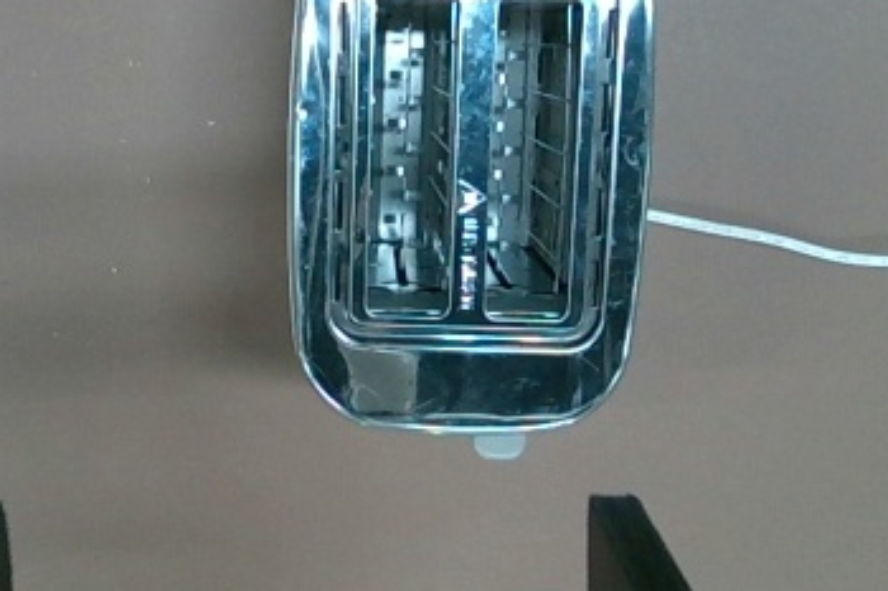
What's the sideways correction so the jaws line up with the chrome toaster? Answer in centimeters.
Right 6.1 cm

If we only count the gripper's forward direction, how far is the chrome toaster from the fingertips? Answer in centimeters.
25.7 cm

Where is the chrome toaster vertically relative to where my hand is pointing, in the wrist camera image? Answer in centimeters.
Up 2.0 cm

